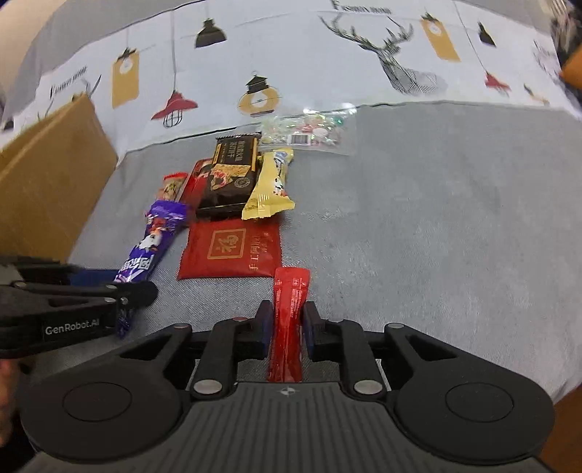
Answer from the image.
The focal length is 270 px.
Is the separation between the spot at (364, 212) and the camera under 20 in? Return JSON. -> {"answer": true}
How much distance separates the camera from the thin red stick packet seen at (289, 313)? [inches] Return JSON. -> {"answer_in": 5.1}
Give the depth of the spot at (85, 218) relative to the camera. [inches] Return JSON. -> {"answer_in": 10.8}
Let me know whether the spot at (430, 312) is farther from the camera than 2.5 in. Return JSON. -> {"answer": true}
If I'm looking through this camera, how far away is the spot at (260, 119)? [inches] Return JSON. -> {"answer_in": 13.8}
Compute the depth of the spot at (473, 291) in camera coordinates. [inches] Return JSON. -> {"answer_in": 6.1}
